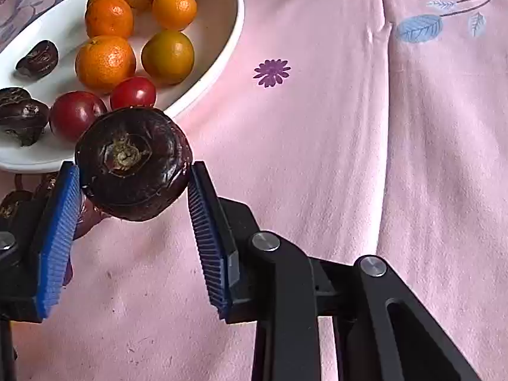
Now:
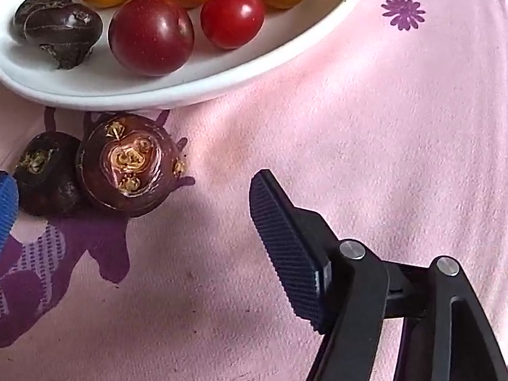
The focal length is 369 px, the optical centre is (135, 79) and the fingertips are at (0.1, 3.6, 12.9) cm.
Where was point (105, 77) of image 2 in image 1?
[53, 150]
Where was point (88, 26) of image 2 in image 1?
[38, 114]
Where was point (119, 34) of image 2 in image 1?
[55, 120]
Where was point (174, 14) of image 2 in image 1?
[90, 104]
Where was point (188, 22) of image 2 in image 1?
[102, 106]
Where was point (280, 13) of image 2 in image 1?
[171, 87]
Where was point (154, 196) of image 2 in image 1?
[83, 225]
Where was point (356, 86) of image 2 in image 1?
[224, 136]
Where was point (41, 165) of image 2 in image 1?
[11, 212]
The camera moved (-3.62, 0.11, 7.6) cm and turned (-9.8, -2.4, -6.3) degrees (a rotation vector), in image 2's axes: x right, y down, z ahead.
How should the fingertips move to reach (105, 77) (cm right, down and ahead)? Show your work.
In image 1: (53, 150)
Lens distortion: too large to triangulate
Depth by eye ≈ 19.4 cm
Right of the camera = (x - centre x) × depth / focal length = (105 - 135) × 19.4 / 369 = -1.6 cm
Down from the camera = (y - centre y) × depth / focal length = (77 - 79) × 19.4 / 369 = -0.1 cm
Offset = (right, down, depth) - fingertips = (-1.6, -0.1, 19.4) - (0.1, 3.6, 12.9) = (-1.7, -3.7, 6.5) cm
Is that point where the fingertips would close? no
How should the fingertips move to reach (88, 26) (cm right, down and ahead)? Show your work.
In image 1: (38, 114)
Lens distortion: too large to triangulate
Depth by eye ≈ 19.4 cm
Right of the camera = (x - centre x) × depth / focal length = (88 - 135) × 19.4 / 369 = -2.5 cm
Down from the camera = (y - centre y) × depth / focal length = (26 - 79) × 19.4 / 369 = -2.8 cm
Offset = (right, down, depth) - fingertips = (-2.5, -2.8, 19.4) - (0.1, 3.6, 12.9) = (-2.6, -6.4, 6.5) cm
Is that point where the fingertips would close? no
